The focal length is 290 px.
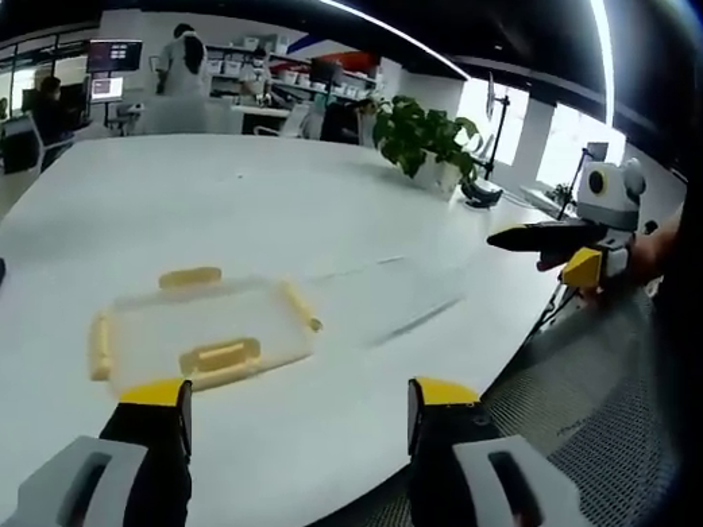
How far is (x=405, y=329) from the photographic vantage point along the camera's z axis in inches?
11.79

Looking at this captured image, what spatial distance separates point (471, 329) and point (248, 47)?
6179mm

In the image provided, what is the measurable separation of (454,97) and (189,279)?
709.4 cm

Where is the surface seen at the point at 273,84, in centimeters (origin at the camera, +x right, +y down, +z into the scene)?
(-140.1, -341.9, 452.9)

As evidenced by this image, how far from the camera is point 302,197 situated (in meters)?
0.555

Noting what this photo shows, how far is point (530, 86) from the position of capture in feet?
13.958

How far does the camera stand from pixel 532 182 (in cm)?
470.9

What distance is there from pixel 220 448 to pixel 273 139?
1184 millimetres

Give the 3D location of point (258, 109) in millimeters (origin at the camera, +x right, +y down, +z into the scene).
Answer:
(-1077, -1849, 2948)

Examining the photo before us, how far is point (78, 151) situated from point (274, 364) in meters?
0.971

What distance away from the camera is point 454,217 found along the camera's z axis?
2.345 ft

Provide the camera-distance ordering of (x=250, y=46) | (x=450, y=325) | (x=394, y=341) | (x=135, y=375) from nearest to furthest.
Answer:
(x=135, y=375) < (x=394, y=341) < (x=450, y=325) < (x=250, y=46)

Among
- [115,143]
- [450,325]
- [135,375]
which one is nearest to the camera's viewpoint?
[135,375]

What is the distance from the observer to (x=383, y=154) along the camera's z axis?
94.8 cm

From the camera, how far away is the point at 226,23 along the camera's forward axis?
362.9 cm

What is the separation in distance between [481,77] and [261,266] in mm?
7152

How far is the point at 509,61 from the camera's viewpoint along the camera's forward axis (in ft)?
13.311

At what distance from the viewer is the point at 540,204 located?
283.5 centimetres

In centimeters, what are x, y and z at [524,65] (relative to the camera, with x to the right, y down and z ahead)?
(366.5, -382.2, 390.9)

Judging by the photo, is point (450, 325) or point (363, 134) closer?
point (450, 325)

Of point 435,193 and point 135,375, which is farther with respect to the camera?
point 435,193

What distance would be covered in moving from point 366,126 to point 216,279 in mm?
1497

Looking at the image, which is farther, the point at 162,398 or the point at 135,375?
the point at 135,375
